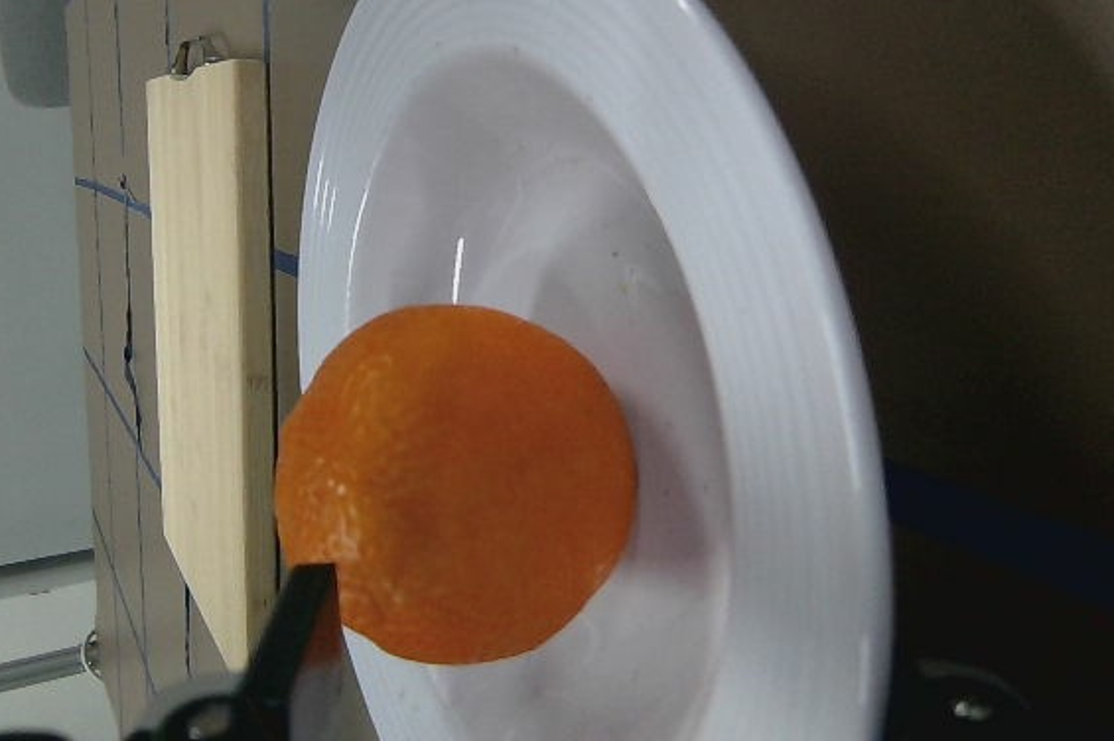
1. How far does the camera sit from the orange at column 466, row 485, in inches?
6.2 in
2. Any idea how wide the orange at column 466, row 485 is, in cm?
6.7 cm
